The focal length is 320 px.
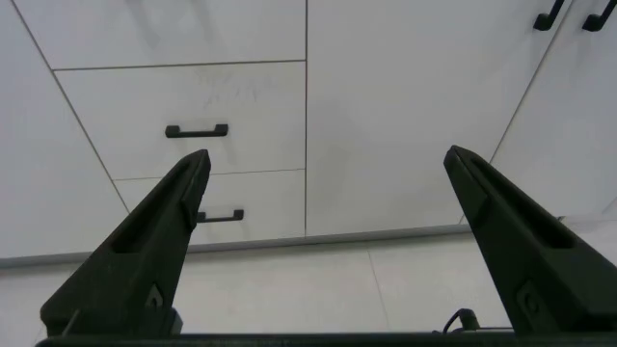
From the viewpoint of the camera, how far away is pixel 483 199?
10.3 centimetres

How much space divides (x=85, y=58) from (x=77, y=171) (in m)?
0.234

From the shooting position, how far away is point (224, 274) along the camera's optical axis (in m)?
0.798

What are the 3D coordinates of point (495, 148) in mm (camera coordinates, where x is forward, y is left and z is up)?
(636, -379, 60)

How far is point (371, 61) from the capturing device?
0.492 m

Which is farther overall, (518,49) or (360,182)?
(360,182)

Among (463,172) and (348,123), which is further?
(348,123)

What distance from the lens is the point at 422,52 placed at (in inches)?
19.32

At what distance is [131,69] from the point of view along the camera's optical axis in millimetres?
476

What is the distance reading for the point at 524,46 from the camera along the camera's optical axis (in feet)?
1.644

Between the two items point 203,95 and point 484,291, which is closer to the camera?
point 203,95

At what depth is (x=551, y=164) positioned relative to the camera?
67.7 cm

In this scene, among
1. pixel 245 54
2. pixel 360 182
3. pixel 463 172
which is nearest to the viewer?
pixel 463 172

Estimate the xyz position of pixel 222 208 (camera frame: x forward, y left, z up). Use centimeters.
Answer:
(67.6, 18.1, -6.4)

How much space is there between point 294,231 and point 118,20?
51.7 centimetres

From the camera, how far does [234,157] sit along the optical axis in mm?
592

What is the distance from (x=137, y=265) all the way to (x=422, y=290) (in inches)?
31.80

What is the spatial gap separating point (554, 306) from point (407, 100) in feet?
1.679

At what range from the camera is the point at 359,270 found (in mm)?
811

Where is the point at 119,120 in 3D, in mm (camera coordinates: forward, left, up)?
(529, 316, 97)

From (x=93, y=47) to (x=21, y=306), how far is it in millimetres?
653

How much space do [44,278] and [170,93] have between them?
2.106 feet

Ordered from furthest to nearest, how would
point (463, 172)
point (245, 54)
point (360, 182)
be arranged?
point (360, 182) > point (245, 54) > point (463, 172)
